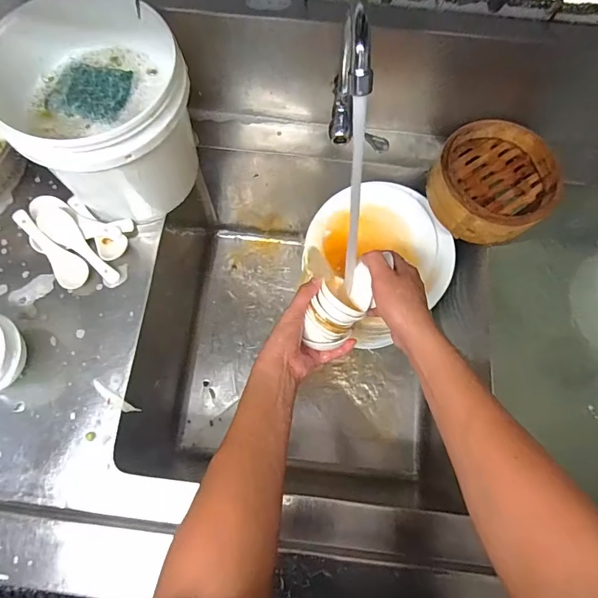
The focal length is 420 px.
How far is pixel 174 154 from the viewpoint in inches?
21.29

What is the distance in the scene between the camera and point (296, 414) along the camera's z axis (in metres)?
0.839

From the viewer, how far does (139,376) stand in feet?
2.499

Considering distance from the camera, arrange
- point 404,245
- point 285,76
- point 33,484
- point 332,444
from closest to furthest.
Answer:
point 33,484 < point 285,76 < point 404,245 < point 332,444

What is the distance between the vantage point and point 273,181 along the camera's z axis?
902 millimetres

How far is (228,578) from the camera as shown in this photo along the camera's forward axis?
330 mm

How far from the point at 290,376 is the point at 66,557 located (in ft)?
1.104

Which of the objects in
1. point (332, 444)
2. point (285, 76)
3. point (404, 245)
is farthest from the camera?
point (332, 444)

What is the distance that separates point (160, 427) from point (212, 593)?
19.61 inches

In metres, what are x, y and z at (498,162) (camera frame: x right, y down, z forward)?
(0.292, -0.201, 0.616)

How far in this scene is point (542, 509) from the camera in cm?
32.6

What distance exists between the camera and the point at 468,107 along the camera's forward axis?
64.9cm

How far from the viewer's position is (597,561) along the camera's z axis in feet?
0.971

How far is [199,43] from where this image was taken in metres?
0.586

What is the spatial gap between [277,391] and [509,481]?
9.35 inches

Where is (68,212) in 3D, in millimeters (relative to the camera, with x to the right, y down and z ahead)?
(-335, -125, 591)

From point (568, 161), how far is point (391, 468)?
622 mm

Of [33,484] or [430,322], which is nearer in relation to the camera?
[430,322]

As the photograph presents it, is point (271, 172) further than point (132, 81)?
Yes

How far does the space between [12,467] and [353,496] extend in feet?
1.812

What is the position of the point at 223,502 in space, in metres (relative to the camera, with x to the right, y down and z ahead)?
(-0.066, 0.177, 0.366)

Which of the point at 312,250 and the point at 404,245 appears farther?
the point at 404,245

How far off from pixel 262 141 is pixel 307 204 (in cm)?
22.5
